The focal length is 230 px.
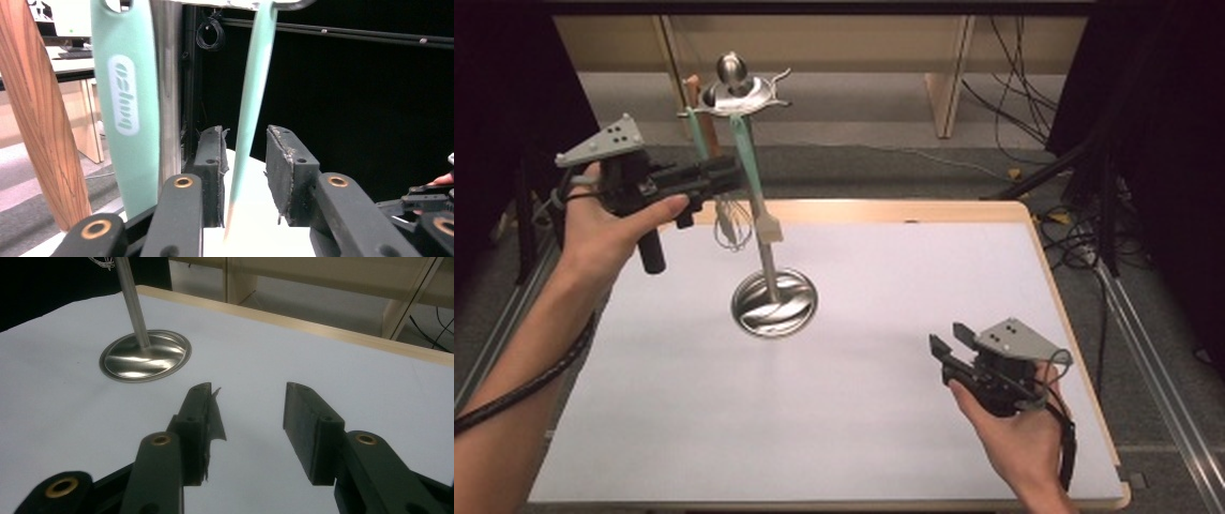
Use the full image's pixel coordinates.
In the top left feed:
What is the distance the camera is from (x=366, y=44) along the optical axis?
1.012m

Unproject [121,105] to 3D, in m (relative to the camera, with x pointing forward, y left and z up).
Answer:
(0.070, 0.032, 0.007)

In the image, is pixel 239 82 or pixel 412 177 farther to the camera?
pixel 239 82

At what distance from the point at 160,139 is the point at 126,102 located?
0.206 ft

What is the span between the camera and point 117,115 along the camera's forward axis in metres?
0.071

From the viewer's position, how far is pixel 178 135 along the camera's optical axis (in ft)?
0.443

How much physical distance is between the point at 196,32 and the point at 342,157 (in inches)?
42.31

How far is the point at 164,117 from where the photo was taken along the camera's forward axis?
0.125 metres

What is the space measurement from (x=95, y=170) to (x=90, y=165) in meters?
0.084

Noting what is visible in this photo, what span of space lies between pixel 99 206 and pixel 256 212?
4.075 feet

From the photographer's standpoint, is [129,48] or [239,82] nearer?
[129,48]

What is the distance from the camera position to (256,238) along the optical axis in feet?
1.525

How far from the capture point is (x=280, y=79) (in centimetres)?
128.2

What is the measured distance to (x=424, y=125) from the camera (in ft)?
3.235

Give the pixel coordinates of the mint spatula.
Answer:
(251, 102)

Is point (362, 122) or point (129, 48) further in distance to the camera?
point (362, 122)

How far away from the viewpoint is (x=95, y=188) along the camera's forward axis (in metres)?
1.537

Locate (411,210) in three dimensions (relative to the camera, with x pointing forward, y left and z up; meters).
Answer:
(0.341, -0.274, -0.121)
